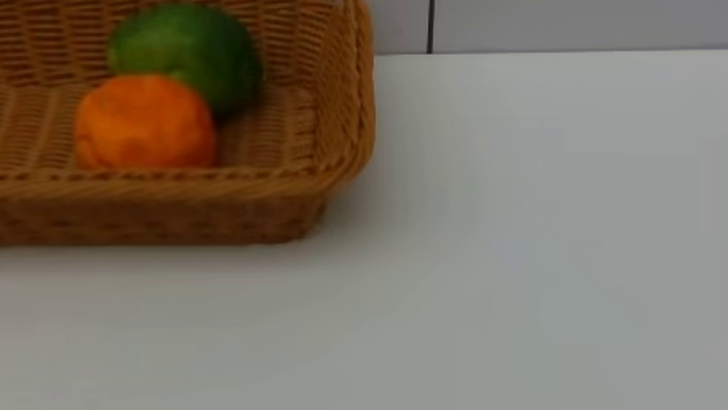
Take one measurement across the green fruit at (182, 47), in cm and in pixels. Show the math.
Physical size ≈ 9.0 cm
Endpoints: (122, 23), (263, 80)
Size in the image = √((263 - 122)² + (80 - 23)²) = 152 px
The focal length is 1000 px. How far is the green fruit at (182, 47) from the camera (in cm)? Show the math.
Distance from the camera = focal length · physical size / size in the image = 1000 · 9.0 / 152 = 59.2 cm
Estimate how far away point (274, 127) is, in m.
0.633
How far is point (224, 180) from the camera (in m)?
0.500
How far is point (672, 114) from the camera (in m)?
0.649
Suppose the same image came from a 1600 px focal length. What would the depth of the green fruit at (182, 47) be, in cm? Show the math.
Distance from the camera = focal length · physical size / size in the image = 1600 · 9.0 / 152 = 94.7 cm
